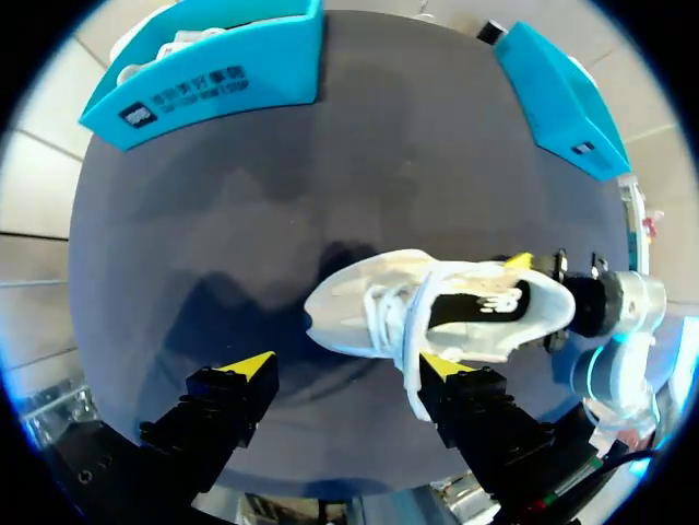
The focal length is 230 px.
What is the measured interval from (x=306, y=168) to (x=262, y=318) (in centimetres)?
18.4

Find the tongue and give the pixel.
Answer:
(413, 356)

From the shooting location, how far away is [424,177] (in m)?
0.266

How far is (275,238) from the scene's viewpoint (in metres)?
0.253

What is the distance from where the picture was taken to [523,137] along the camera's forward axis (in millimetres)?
282

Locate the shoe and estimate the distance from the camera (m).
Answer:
(458,313), 0.234 m

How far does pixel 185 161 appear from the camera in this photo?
0.788ft

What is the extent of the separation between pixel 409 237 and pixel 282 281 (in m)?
0.155

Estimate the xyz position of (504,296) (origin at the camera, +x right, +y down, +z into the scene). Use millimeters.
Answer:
(187, 35, 230)

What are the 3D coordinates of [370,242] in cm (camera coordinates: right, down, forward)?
(2.6, -2.9, 26.1)

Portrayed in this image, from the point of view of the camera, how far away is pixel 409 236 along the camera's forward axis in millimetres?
264

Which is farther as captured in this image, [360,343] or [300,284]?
[300,284]

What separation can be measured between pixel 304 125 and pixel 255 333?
0.266m

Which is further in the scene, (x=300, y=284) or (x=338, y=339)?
(x=300, y=284)

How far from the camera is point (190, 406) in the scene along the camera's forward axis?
0.185 ft

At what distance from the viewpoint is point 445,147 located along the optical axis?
0.879 feet

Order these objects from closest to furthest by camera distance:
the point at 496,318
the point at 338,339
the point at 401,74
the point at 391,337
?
1. the point at 391,337
2. the point at 338,339
3. the point at 496,318
4. the point at 401,74

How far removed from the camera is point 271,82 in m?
0.198

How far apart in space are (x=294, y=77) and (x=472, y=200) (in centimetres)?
27.5
